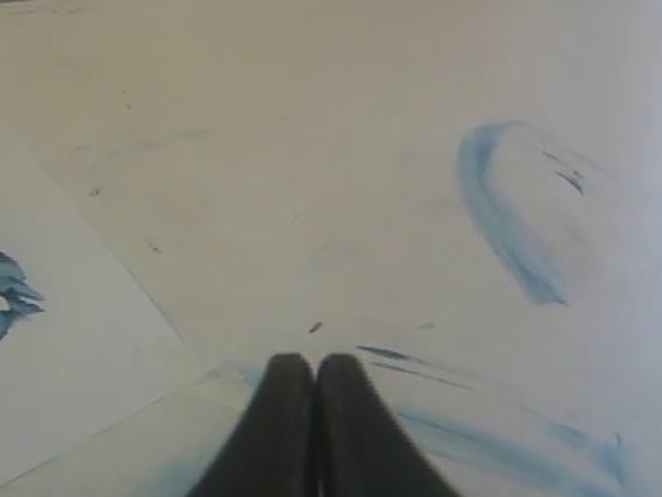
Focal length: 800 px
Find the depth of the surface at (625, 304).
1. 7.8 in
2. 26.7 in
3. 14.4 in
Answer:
3
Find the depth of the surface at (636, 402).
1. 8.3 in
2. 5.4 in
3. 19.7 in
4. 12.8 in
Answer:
4
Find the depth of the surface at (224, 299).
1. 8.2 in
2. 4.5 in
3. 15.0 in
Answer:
3
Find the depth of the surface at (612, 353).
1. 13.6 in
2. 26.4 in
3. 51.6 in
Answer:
1
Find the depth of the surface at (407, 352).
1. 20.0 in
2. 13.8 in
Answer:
2
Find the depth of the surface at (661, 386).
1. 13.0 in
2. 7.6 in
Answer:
1
